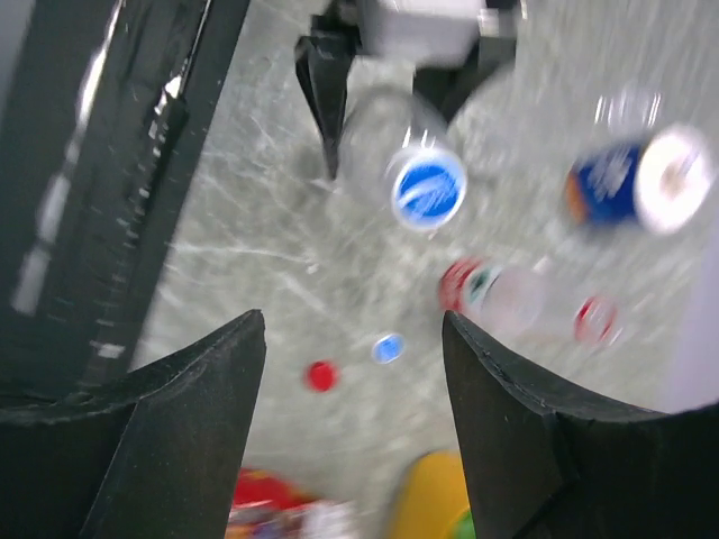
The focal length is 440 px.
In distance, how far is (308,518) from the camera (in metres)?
0.427

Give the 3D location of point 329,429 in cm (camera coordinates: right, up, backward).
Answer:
(-4.2, -17.7, -47.9)

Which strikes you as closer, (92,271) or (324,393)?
(92,271)

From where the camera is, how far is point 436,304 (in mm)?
510

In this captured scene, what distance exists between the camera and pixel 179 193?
412mm

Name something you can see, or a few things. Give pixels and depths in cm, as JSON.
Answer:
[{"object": "table", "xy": [247, 258], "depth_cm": 43.2}, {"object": "red cap", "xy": [322, 375], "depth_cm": 46.0}]

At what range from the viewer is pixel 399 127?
213 mm

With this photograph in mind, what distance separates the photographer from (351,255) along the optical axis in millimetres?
469

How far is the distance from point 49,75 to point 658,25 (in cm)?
71.2

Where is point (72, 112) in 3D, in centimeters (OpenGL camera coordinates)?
(-24.8, 13.0, -36.7)

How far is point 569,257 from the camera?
57.2cm

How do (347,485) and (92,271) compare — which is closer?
(92,271)

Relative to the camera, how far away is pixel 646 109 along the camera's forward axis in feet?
1.949

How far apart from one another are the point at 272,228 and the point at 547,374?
37.7 centimetres

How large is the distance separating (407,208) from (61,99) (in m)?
0.351

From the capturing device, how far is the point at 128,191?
0.390 m

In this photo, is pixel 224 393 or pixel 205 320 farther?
pixel 205 320

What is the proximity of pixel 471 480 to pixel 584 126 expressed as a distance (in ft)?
1.861
